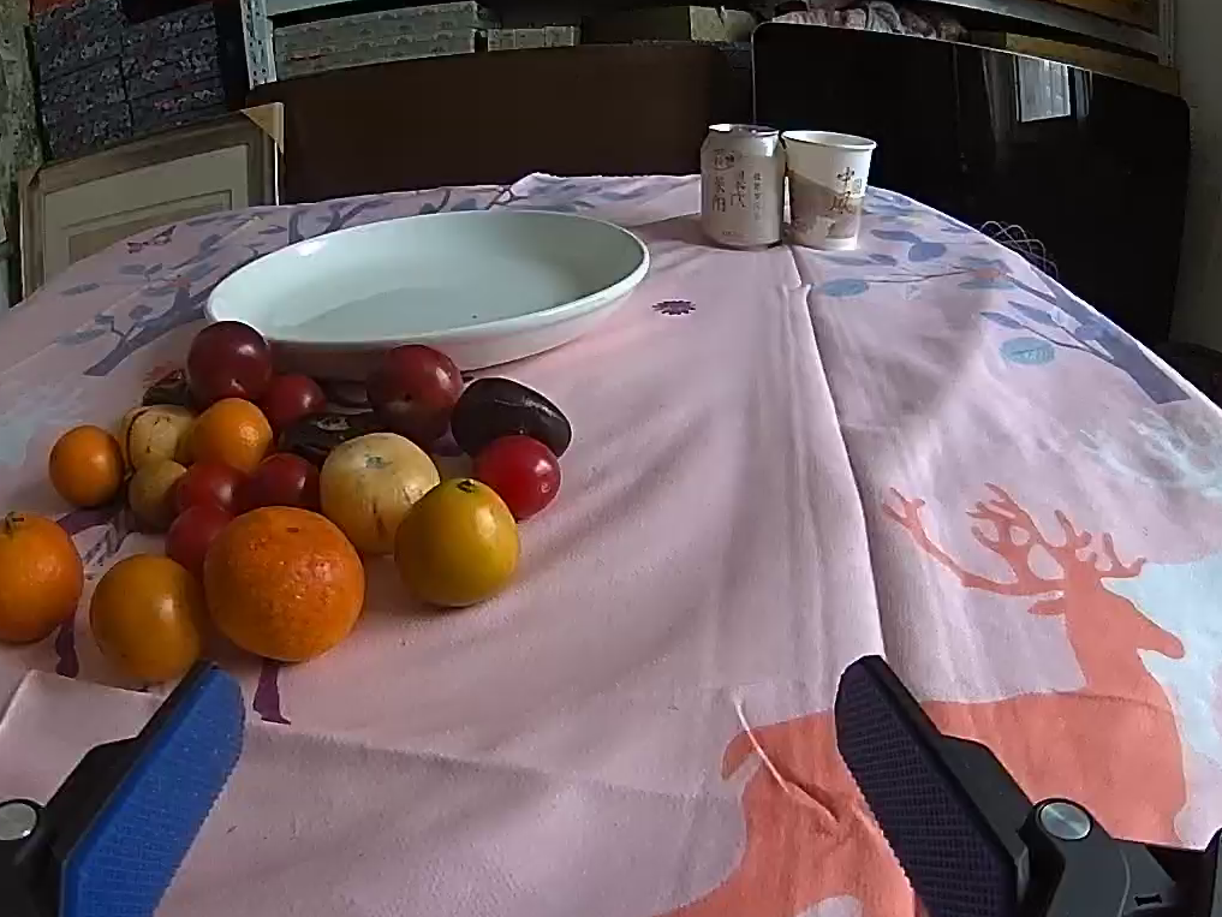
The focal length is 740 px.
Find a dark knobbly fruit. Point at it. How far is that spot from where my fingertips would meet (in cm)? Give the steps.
Where the fingertips would meet: pixel (548, 662), depth ≈ 12.9 cm
Dark knobbly fruit: pixel (493, 405), depth ≈ 26.6 cm
Forward = object depth - fingertip depth = 26.6 - 12.9 = 13.7 cm
Right of the fingertips ≈ -1.9 cm
Down from the fingertips ≈ -5.5 cm
Straight-line distance = √(forward² + right² + down²) = √(13.7² + (-1.9)² + (-5.5)²) = 14.9 cm
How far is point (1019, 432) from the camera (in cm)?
27.9
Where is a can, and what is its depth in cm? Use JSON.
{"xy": [740, 161], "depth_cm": 49.4}
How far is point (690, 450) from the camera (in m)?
0.29
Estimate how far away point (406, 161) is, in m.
1.26
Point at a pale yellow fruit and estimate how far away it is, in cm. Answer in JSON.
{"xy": [380, 476], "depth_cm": 23.6}
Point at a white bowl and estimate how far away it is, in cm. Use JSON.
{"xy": [487, 286], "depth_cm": 45.8}
